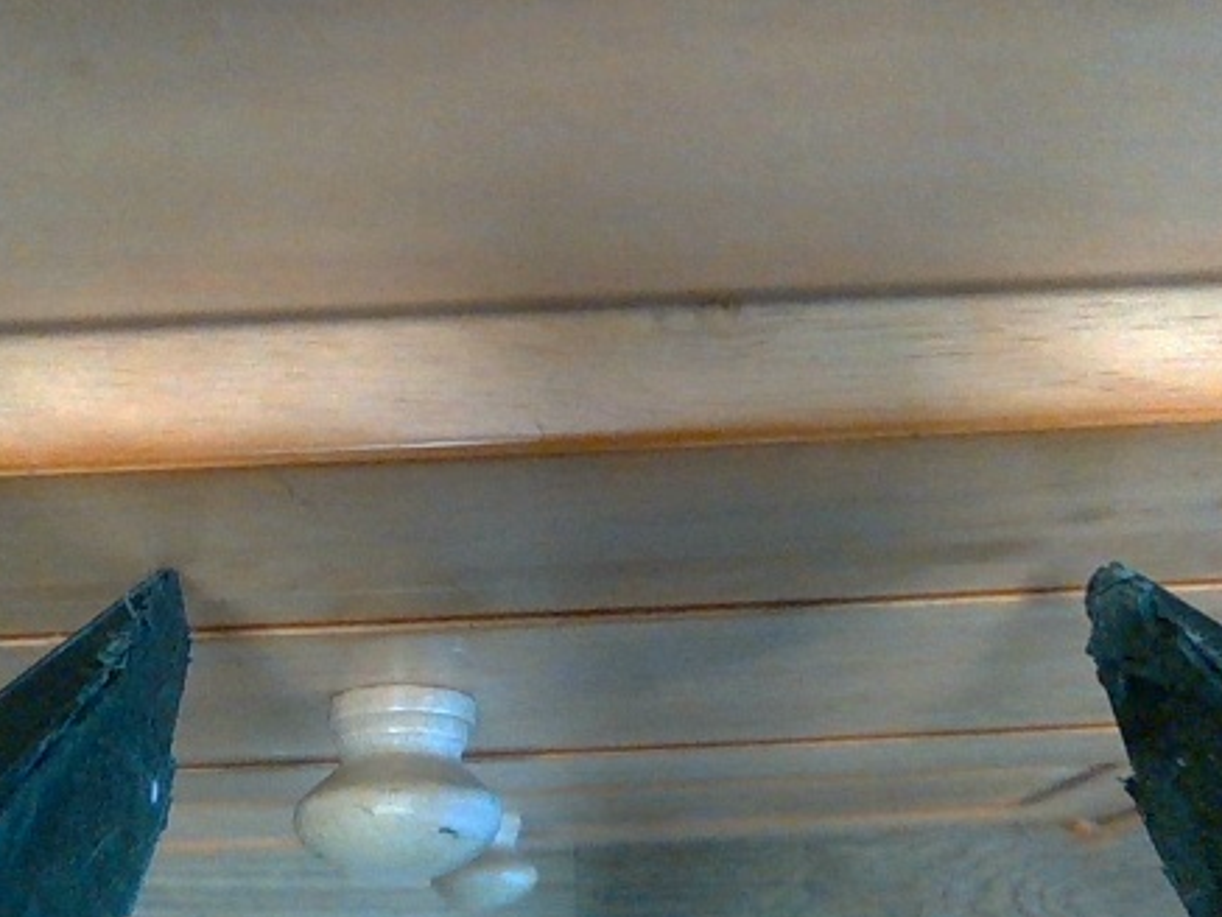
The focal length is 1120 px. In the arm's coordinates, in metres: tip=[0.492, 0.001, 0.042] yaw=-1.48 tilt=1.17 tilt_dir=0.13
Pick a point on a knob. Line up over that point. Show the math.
Knob: at (395, 784)
Spot straight below the gripper: (617, 596)
Offset right in the image: about -0.023 m
Offset up in the image: about -0.011 m
Image right, in the arm's axes = (cos(yaw), sin(yaw)) = (cos(-1.48), sin(-1.48)) = (0.091, -0.996)
Image up, in the arm's axes = (-sin(yaw), cos(yaw)) = (0.996, 0.091)
Move = offset right * image right + offset up * image up = -0.023 * (0.091, -0.996) + (-0.011) * (0.996, 0.091) = (-0.013, 0.022) m
Target = tip + move = (0.492, 0.001) + (-0.013, 0.022) = (0.479, 0.023) m
Length of the move = sqrt((-0.013)^2 + 0.022^2) = 0.026 m
Lined up before moving (within 0.02 m)? 0.026 >= 0.02, so no
